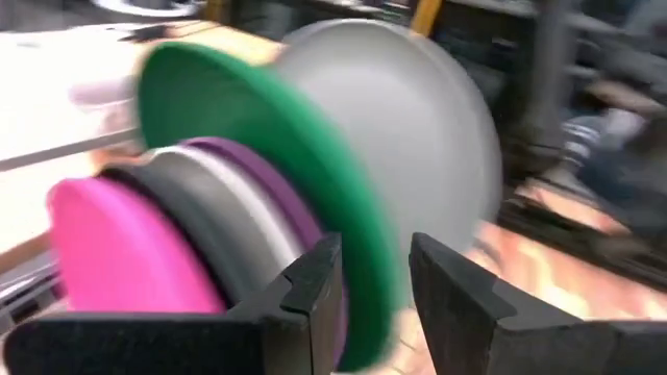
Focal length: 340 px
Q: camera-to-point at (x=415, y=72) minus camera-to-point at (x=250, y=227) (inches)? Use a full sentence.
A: The distance from the camera to the point at (x=415, y=72) exceeds that to the point at (x=250, y=227) by 4.1 in.
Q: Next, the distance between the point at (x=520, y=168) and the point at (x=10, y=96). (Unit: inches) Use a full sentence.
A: The Euclidean distance from the point at (x=520, y=168) to the point at (x=10, y=96) measures 34.1 in.
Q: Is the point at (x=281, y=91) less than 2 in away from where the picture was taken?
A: no
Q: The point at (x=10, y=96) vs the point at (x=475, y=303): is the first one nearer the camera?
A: no
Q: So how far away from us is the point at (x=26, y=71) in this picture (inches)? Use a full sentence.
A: In this image, the depth of the point at (x=26, y=71) is roughly 27.2 in.
